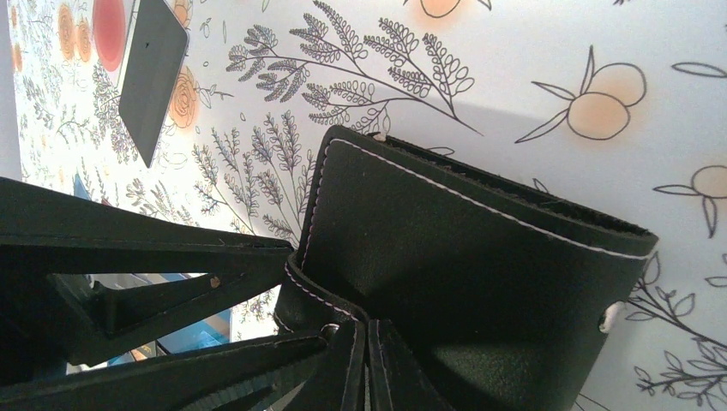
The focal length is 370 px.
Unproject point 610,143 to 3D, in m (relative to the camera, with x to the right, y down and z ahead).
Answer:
(0.049, -0.013, 0.072)

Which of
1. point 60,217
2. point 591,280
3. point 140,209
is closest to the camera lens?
point 591,280

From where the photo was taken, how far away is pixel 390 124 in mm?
104

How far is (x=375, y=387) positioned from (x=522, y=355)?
31 mm

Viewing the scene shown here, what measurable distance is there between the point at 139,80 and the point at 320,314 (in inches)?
7.32

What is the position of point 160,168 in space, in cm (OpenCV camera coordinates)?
(-11.3, -2.2, 20.2)

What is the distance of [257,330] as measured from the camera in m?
0.161

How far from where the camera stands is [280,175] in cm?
13.8

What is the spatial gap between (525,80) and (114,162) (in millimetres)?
263

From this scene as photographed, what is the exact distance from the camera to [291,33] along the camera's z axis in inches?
4.92

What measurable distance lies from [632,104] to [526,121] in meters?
0.019

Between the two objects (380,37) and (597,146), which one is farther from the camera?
(380,37)

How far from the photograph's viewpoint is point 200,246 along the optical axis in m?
0.101

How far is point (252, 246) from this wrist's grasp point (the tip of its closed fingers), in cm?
4.5

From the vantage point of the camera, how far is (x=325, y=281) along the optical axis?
10.6 cm

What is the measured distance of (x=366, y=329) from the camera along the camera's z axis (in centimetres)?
9.0

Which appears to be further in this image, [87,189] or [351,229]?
[87,189]

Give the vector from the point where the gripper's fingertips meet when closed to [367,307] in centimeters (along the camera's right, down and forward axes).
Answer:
(-0.1, -0.8, 0.1)

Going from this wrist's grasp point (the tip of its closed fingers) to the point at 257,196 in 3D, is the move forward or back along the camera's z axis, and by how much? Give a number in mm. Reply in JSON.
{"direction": "forward", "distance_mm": 53}

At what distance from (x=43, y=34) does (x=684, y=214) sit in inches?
17.44

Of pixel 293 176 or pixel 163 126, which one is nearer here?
pixel 293 176

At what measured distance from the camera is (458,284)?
3.09 inches

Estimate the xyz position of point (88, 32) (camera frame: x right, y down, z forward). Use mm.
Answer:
(-187, -119, 246)

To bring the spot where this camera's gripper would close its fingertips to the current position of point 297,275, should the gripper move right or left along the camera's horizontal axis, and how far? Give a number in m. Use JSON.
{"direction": "left", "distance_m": 0.021}

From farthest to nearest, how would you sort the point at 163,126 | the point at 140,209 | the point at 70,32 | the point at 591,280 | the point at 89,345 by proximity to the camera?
the point at 70,32 > the point at 140,209 > the point at 163,126 > the point at 89,345 > the point at 591,280

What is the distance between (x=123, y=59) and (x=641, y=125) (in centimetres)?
25.4

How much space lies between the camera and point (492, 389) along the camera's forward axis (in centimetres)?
7.7
